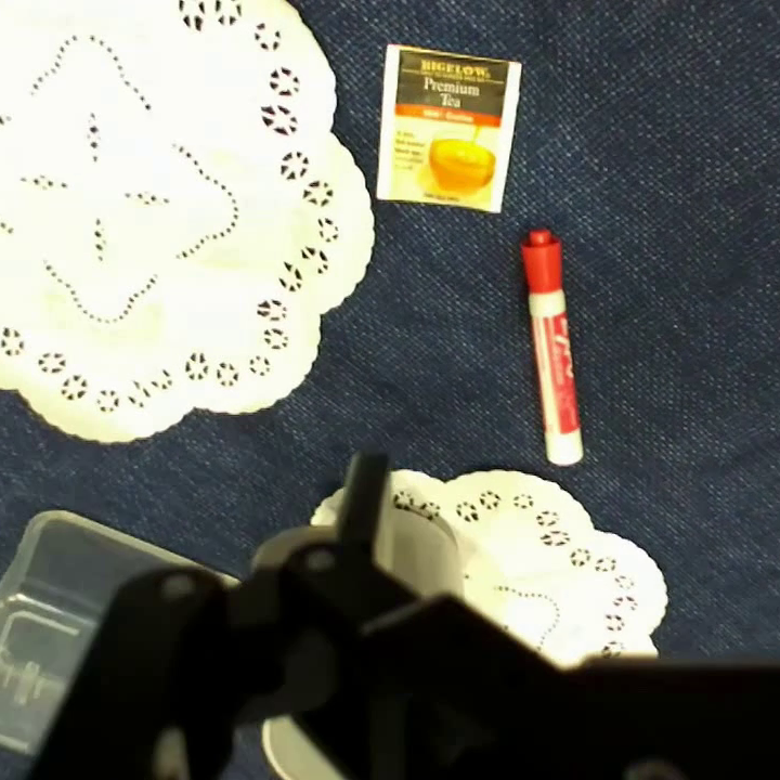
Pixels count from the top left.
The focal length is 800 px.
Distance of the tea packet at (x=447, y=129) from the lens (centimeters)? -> 34.6 cm.
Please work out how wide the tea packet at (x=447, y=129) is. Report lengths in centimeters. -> 5.7 cm.
